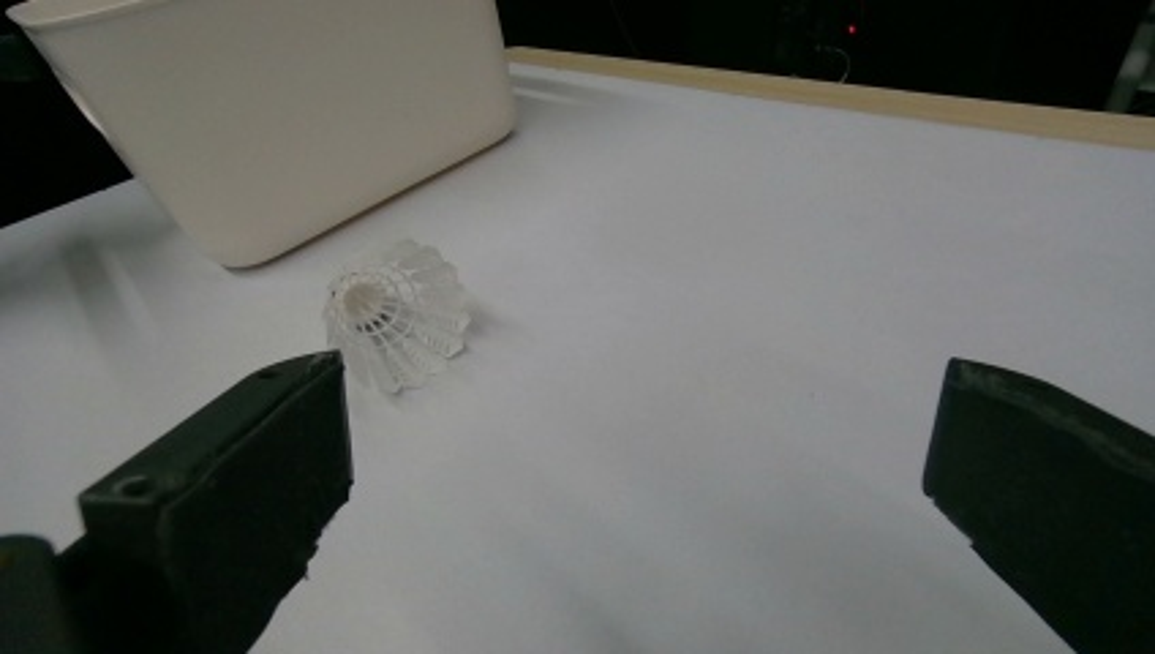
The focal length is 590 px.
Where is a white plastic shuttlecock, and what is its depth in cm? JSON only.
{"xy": [388, 333], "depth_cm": 28.0}
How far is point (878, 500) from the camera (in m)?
0.182
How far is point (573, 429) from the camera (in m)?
0.226
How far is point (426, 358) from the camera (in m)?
0.272
